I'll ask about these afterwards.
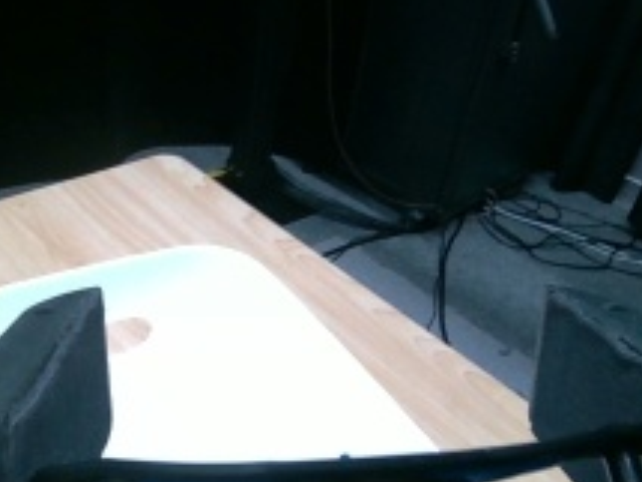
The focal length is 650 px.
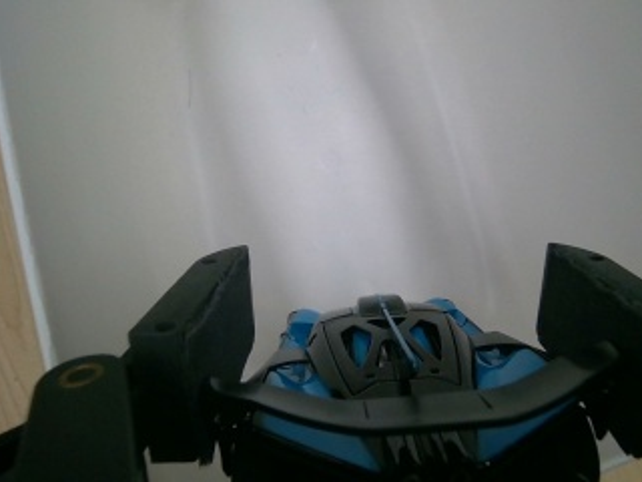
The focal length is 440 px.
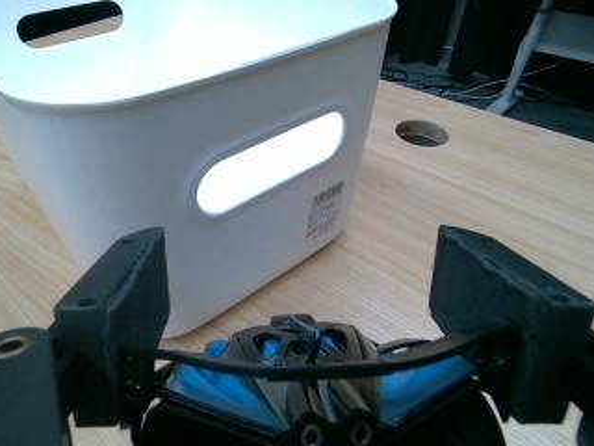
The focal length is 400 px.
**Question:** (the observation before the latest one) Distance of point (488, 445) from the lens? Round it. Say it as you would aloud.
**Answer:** Six centimetres

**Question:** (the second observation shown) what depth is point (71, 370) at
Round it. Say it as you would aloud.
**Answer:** Seven centimetres

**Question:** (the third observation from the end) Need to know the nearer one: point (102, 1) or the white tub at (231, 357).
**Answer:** The white tub at (231, 357)

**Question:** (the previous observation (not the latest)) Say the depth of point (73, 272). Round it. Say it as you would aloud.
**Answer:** Twenty-three centimetres

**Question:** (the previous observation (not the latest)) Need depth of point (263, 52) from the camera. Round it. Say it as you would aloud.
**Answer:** Twenty-six centimetres

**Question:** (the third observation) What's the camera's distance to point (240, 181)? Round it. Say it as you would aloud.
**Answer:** Thirty-two centimetres

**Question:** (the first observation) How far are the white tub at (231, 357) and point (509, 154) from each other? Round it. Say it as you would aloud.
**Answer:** One hundred sixty-four centimetres

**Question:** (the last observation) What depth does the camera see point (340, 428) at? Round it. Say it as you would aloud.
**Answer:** Six centimetres

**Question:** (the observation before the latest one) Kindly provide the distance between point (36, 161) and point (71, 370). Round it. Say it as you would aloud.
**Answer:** Twenty-one centimetres

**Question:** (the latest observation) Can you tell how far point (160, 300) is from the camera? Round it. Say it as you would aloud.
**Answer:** Nine centimetres

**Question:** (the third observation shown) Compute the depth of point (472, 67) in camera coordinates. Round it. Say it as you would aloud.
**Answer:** One hundred ninety-one centimetres

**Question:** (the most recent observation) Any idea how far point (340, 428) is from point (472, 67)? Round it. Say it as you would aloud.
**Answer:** Two hundred fourteen centimetres

